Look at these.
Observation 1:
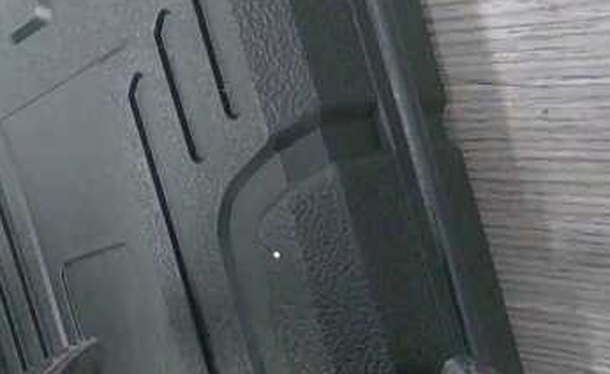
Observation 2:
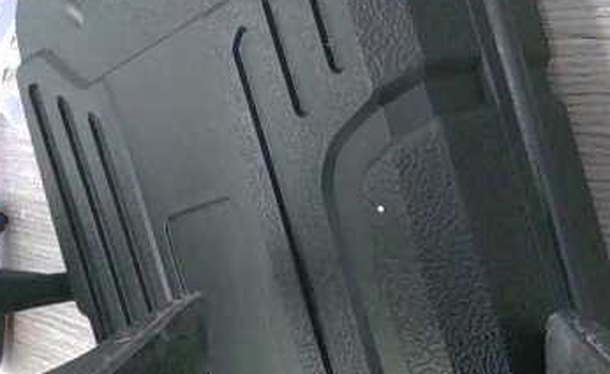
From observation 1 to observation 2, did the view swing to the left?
yes

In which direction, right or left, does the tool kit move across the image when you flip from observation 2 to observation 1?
left

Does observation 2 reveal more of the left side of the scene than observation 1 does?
yes

